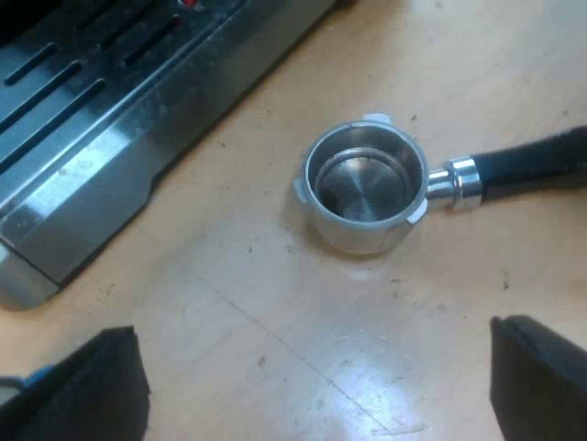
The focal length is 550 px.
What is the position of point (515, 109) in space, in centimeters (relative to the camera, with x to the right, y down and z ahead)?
(12.4, -7.2, 32.5)

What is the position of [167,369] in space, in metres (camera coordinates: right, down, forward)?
(-0.062, 0.063, 0.261)

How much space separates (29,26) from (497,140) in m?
0.247

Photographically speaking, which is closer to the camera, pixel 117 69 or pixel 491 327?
pixel 117 69

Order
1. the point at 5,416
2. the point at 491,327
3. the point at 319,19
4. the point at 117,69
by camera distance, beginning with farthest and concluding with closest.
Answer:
the point at 319,19, the point at 491,327, the point at 117,69, the point at 5,416

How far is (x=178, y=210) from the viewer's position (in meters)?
0.290

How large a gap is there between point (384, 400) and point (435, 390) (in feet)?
0.082

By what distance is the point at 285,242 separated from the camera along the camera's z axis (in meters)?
0.288

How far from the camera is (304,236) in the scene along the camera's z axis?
11.40 inches

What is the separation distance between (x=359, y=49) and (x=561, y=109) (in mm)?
123

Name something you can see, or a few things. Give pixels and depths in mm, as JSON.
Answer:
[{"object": "desk", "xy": [229, 302], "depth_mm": 275}, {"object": "espresso machine", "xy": [93, 120], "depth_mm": 243}, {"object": "metal holder", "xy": [368, 188], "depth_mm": 283}]

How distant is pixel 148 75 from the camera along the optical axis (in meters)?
0.253

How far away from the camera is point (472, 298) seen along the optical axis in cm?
28.3

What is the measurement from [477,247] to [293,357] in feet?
0.368

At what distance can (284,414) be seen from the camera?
0.257m

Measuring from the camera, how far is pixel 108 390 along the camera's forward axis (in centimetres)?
10.1

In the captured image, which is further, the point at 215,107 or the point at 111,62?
the point at 215,107

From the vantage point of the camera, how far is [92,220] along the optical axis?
0.252 meters
